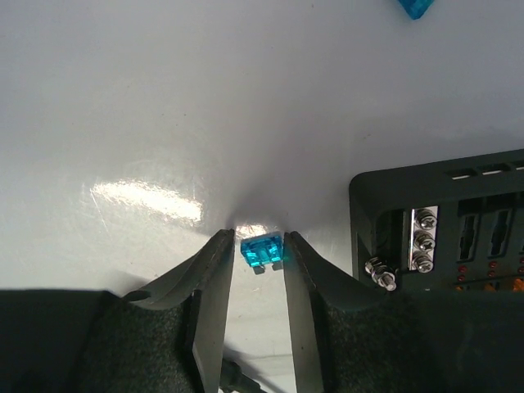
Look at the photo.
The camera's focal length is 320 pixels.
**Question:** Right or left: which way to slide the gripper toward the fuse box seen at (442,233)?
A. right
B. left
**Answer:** A.

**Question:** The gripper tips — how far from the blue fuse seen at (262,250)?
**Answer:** 0.008 meters.

